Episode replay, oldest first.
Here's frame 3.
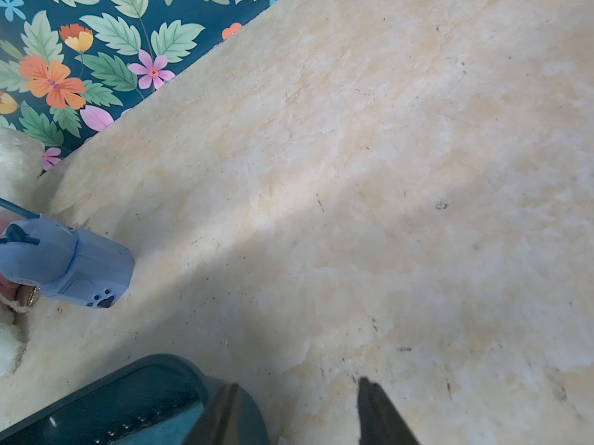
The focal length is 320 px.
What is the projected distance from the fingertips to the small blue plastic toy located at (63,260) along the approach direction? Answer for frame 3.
Roughly 16.1 cm.
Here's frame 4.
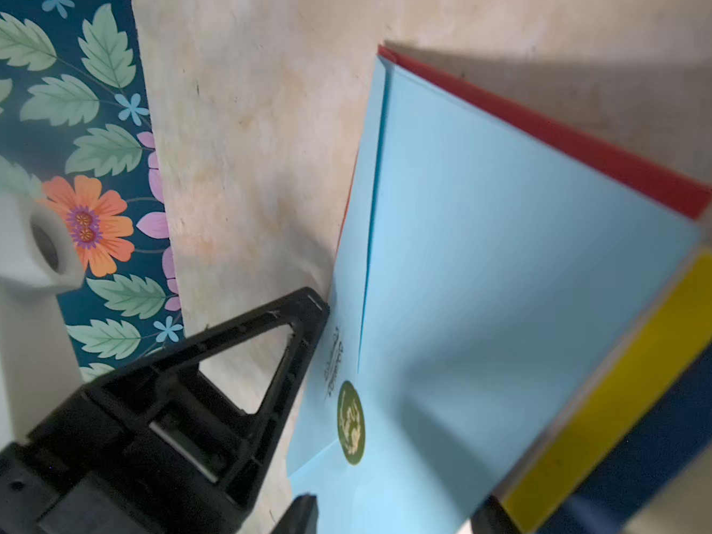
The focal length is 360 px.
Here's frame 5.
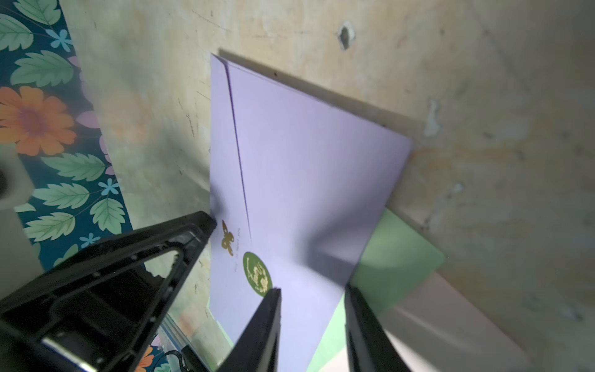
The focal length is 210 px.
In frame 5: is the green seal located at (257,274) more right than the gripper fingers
No.
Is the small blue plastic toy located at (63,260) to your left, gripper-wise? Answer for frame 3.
Yes.
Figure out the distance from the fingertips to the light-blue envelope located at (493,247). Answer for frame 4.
Roughly 7.1 cm.
